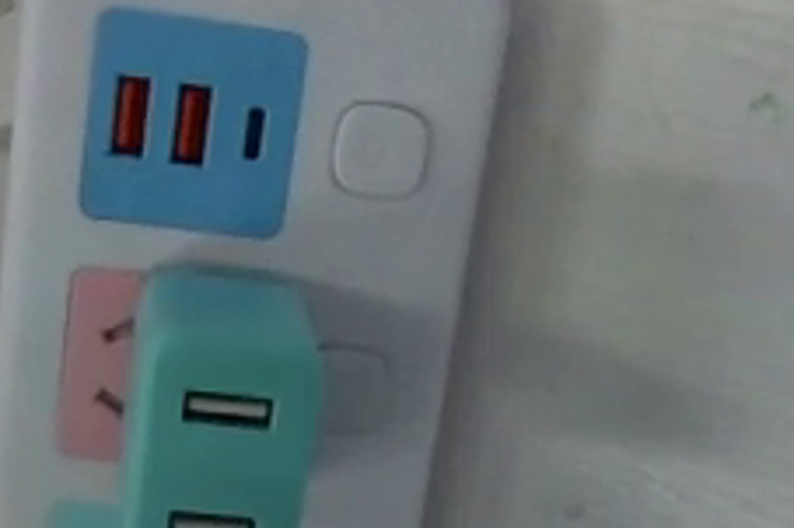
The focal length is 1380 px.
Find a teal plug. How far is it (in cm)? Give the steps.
Pixel: (229, 368)
Edge pixels: (126, 422), (317, 443)
Apparent size = √((317 − 126)² + (443 − 422)²) = 192 px
Actual size ≈ 2.9 cm
Distance from the camera = focal length × actual size ÷ apparent size = 1380 × 2.9 ÷ 192 = 20.8 cm
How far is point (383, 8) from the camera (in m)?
0.220
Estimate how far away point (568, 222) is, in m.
0.240
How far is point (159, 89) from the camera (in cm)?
21.8
